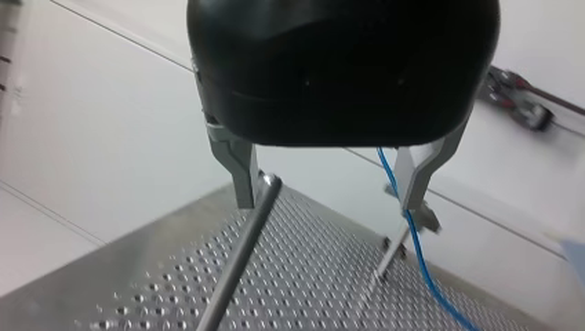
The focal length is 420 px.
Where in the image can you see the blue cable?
(421,261)

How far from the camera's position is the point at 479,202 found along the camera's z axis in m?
1.19

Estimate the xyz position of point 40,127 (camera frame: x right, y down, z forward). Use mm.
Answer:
(-854, -170, 1400)

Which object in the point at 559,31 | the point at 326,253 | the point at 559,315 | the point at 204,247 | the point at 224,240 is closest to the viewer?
the point at 204,247

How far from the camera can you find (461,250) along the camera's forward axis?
3.682 ft

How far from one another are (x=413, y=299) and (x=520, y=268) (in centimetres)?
70.5

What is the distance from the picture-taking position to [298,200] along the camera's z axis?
0.69 m

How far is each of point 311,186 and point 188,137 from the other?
0.40 metres

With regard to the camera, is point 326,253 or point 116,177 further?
point 116,177

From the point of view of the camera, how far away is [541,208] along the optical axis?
4.116ft

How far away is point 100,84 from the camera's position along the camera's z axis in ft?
4.28

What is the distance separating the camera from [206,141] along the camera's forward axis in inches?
49.38

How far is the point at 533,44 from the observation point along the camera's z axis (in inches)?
47.00

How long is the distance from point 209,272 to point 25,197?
1.38 metres

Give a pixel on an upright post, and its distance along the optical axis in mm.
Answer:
(235, 265), 242 mm

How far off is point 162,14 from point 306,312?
136.9 centimetres

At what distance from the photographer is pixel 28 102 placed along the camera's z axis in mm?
1394

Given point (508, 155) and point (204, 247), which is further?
point (508, 155)

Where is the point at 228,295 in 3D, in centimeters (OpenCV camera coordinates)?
(-4.1, 7.0, 24.9)
